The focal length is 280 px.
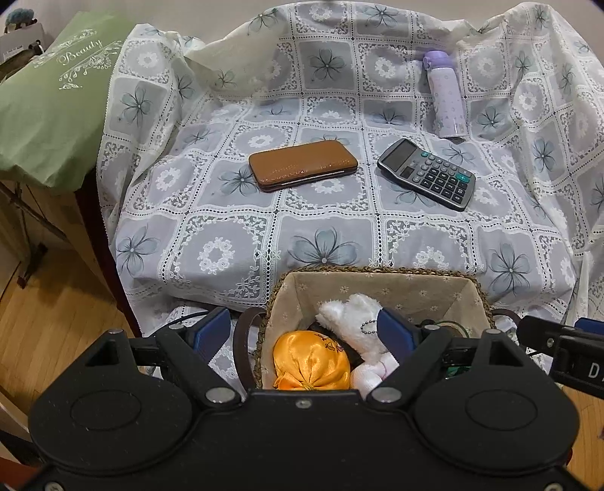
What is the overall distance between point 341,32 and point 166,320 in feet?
1.914

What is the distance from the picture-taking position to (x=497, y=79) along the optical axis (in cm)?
40.4

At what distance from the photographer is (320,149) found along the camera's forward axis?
1.317 ft

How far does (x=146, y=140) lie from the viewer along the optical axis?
0.400 m

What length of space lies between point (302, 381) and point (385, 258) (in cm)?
15.3

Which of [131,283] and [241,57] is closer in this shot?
[131,283]

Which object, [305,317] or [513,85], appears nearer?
[305,317]

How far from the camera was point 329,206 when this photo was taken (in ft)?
1.097

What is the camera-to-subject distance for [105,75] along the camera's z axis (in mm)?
308

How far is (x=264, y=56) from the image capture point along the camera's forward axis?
0.481 metres

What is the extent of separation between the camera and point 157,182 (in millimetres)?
378

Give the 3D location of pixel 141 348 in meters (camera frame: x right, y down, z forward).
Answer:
(-0.056, 0.035, 0.081)

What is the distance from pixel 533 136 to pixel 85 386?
2.093ft

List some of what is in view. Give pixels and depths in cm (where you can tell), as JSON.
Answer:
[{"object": "green bag", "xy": [53, 102]}, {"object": "lace cloth", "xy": [324, 246]}, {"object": "grey calculator", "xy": [426, 173], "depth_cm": 37.4}, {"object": "lilac bottle", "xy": [445, 97], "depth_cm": 44.0}, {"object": "woven basket", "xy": [377, 270], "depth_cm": 28.4}, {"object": "brown flat case", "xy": [302, 165], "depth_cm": 37.4}]

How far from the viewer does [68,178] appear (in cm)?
27.1

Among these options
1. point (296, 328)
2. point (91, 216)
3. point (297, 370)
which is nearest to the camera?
point (297, 370)

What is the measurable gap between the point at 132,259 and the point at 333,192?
26.9cm

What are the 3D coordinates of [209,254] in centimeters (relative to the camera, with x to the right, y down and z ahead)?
(-10.3, 1.0, 29.7)
